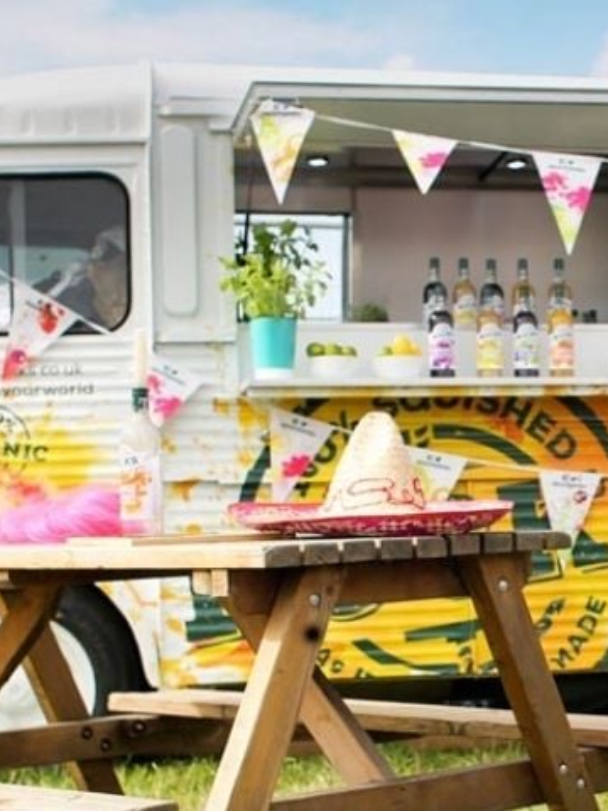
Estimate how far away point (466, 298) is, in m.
6.18
